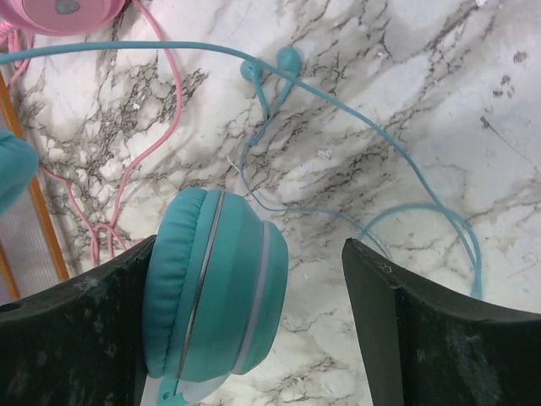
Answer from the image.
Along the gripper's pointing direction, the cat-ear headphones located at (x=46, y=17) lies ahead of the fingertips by 185 millimeters.
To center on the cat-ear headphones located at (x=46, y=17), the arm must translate left.
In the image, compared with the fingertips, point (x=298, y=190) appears higher.
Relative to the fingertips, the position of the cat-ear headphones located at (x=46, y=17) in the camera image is higher.
